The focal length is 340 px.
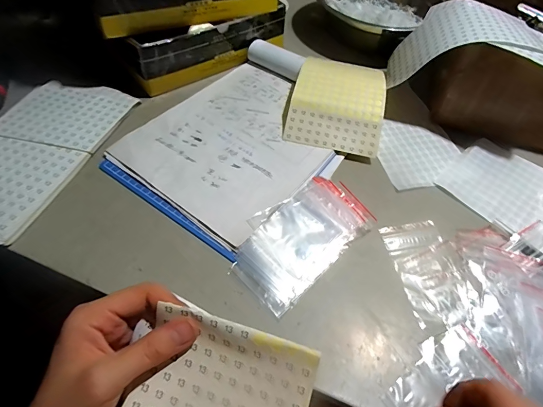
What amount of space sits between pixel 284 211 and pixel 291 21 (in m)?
0.46

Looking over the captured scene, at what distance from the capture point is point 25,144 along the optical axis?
15.92 inches

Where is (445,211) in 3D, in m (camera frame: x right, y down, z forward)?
(0.208, 0.009, 0.394)

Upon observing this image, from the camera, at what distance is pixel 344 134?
43.6 centimetres

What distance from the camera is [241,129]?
451mm

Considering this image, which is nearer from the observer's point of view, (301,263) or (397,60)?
(301,263)

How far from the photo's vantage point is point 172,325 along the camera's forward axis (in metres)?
0.26

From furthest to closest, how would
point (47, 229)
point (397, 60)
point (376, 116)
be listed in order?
point (397, 60), point (376, 116), point (47, 229)

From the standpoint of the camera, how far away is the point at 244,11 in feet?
1.58

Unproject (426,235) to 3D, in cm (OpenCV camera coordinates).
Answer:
(17.5, 3.6, 37.4)

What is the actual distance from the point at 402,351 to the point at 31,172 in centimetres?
41.5

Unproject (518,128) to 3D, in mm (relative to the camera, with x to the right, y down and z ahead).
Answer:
(343, -104, 447)

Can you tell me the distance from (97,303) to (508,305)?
1.207ft

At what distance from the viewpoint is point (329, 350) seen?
30.2cm

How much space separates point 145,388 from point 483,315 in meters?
0.30

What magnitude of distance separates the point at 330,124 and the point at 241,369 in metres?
0.31

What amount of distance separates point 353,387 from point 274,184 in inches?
8.56

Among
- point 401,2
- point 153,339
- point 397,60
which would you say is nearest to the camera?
point 153,339

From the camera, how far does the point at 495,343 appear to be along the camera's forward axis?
31.0cm

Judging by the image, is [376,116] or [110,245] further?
[376,116]

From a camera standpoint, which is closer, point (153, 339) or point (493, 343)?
point (153, 339)

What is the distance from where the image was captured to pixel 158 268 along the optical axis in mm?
341

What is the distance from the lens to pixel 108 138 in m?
0.43
